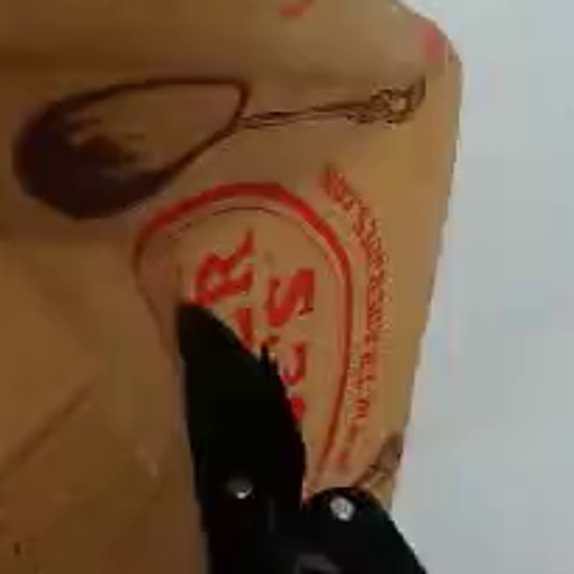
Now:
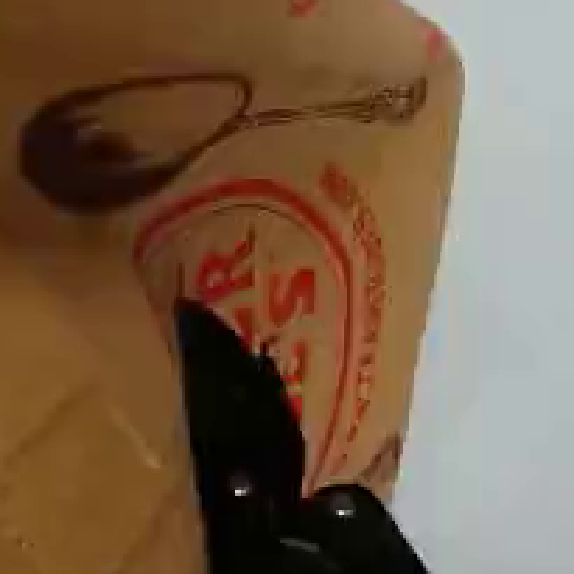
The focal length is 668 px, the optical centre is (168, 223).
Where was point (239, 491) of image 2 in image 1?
on the gripper
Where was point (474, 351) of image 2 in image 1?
[526, 352]
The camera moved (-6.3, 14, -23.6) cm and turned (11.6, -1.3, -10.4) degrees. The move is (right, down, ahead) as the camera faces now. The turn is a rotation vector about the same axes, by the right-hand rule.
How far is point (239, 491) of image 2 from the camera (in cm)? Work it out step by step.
In image 1: it moves with the camera, so can't triangulate
Depth by eye ≈ 12.9 cm
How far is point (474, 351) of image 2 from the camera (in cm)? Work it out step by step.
In image 1: (526, 352)
Lens distortion: small
Without the rotation = (526, 352) rotated by (-11.6, 1.3, 10.4) degrees = (528, 574)
Disparity in y = 574 - 351 = 223 px
Pixels from centre = 574 - 223 = 351 px
Depth = (focal length * move down - pixels from centre * move ahead) / disparity = (668 * 14 - 351 * (-23.6)) / 223 = (9352 - (-8283.6)) / 223 = 17635.6 / 223 = 79.1 cm
